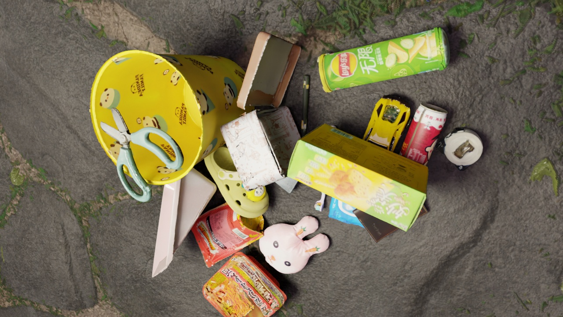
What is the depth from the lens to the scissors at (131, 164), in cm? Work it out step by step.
Edge pixels: (112, 108), (177, 170)
Real size across the line of sight: about 15.2 cm
Apparent size = sqrt((177 - 112)^2 + (170 - 108)^2) = 90 px
Focal length: about 400 px
Distance = focal length * real size / apparent size = 400 * 15.2 / 90 = 67.6 cm
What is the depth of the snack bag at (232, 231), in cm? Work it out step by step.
Edge pixels: (200, 250), (262, 215)
Real size across the line of sight: about 17.1 cm
Apparent size = sqrt((262 - 200)^2 + (250 - 215)^2) = 71 px
Distance = focal length * real size / apparent size = 400 * 17.1 / 71 = 96.3 cm
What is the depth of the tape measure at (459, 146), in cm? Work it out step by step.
Edge pixels: (448, 133), (476, 161)
Real size across the line of sight: about 7.1 cm
Apparent size = sqrt((476 - 448)^2 + (161 - 133)^2) = 40 px
Distance = focal length * real size / apparent size = 400 * 7.1 / 40 = 71.0 cm
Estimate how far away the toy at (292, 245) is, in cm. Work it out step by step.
Edge pixels: (263, 255), (318, 222)
Real size across the line of sight: about 14.6 cm
Apparent size = sqrt((318 - 263)^2 + (255 - 222)^2) = 64 px
Distance = focal length * real size / apparent size = 400 * 14.6 / 64 = 91.2 cm
